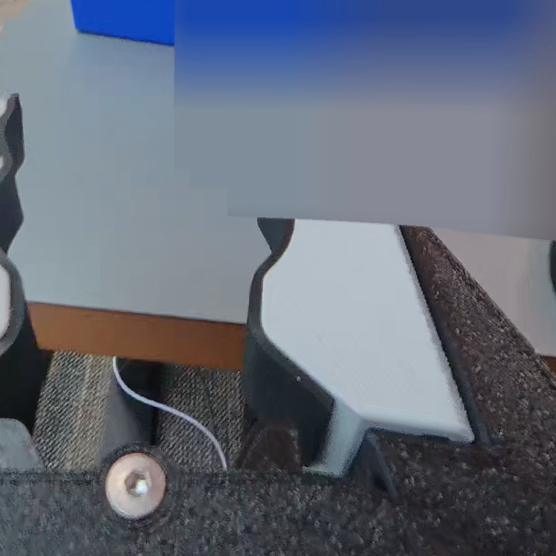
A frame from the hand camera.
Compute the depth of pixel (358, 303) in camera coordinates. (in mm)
84

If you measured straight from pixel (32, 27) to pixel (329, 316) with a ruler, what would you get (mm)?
391

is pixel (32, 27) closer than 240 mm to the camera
No

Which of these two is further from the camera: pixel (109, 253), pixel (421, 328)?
pixel (109, 253)

